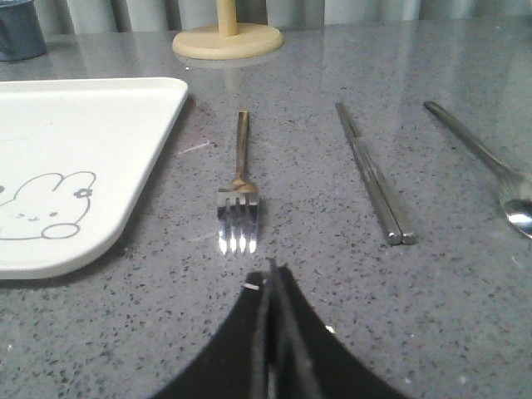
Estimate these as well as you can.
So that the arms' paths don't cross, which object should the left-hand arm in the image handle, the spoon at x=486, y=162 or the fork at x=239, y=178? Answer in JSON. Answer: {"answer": "the fork"}
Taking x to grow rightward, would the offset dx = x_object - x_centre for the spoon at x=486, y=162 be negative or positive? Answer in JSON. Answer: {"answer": "positive"}
